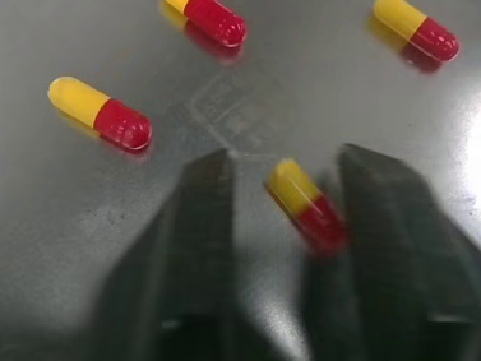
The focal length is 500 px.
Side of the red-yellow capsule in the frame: left.
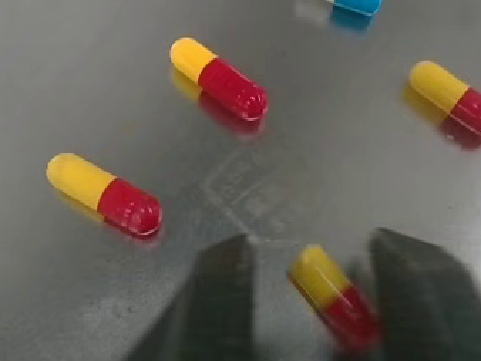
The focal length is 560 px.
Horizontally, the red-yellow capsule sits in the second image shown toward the left.
